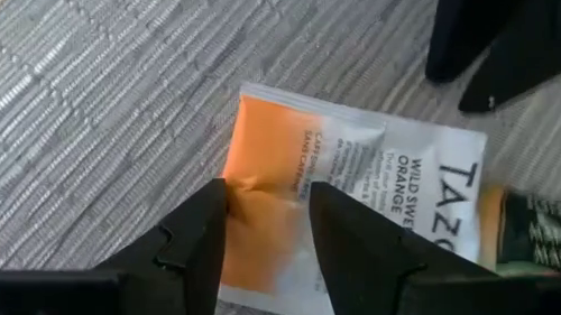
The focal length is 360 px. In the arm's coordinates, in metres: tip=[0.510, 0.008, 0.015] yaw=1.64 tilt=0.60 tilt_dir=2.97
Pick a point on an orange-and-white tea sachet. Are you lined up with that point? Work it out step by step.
Orange-and-white tea sachet: pixel (362, 184)
Spot straight below the gripper: (275, 200)
Offset right in the image ~ 0.027 m
Offset up in the image ~ 0.005 m
Image right, in the arm's axes = (cos(yaw), sin(yaw)) = (cos(1.64), sin(1.64)) = (-0.069, 0.998)
Image up, in the arm's axes = (-sin(yaw), cos(yaw)) = (-0.998, -0.069)
Move = offset right * image right + offset up * image up = 0.027 * (-0.069, 0.998) + 0.005 * (-0.998, -0.069) = (-0.007, 0.027) m
Goal = tip + move = (0.510, 0.008) + (-0.007, 0.027) = (0.503, 0.035) m
Distance to move = sqrt((-0.007)**2 + 0.027**2) = 0.028 m
Lined up (within 0.02 m)? 0.028 >= 0.02, so no
